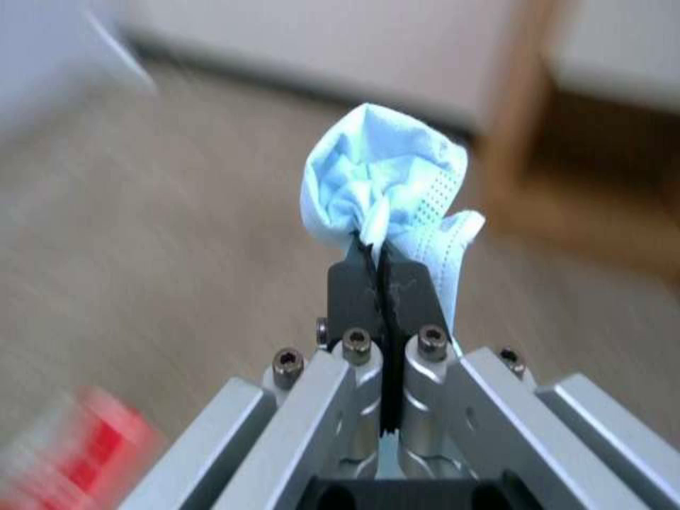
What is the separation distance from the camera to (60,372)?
1.725 ft

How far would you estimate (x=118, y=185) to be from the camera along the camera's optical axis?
0.803 metres

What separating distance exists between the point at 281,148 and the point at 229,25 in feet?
1.064

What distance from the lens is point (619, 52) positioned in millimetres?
506

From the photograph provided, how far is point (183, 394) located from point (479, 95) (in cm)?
83.8

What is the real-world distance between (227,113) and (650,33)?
96.8 centimetres

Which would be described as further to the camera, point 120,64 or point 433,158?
point 120,64

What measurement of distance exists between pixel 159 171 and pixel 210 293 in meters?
0.362

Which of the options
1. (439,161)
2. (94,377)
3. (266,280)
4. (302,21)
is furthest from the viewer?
(302,21)

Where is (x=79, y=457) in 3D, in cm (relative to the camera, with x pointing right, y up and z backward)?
(-34.7, -20.2, -45.5)

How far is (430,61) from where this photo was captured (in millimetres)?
882

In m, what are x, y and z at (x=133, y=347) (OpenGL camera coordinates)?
(-0.339, -0.113, -0.560)

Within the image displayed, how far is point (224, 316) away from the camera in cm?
61.3

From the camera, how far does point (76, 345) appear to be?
0.555m

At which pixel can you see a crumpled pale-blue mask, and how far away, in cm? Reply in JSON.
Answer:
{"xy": [385, 180], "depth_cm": 14.6}

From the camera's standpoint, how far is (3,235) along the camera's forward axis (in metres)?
0.674

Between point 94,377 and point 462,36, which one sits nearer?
point 94,377

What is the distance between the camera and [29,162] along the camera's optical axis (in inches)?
32.22
